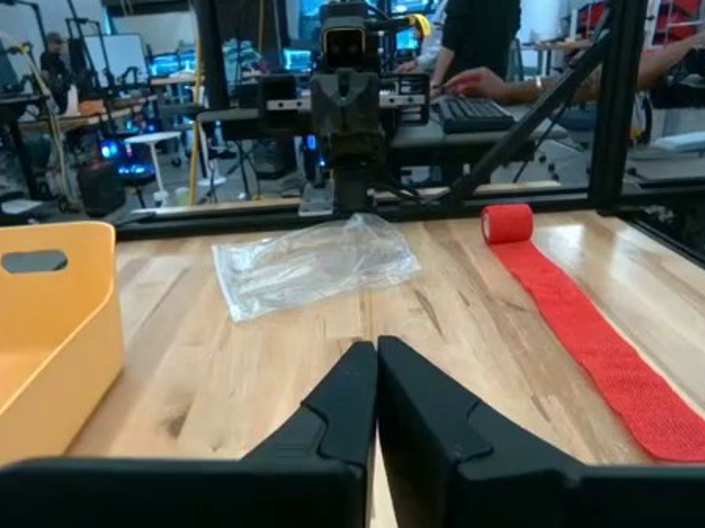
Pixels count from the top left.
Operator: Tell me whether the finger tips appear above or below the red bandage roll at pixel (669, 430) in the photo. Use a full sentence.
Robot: In the photo, the finger tips are above the red bandage roll at pixel (669, 430).
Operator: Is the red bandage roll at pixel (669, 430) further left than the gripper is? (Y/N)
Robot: N
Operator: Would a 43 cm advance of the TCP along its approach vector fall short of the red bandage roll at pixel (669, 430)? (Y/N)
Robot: N
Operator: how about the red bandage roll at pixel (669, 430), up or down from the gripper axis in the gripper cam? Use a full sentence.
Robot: In the wrist camera frame, the gripper points at the red bandage roll at pixel (669, 430) by going down.
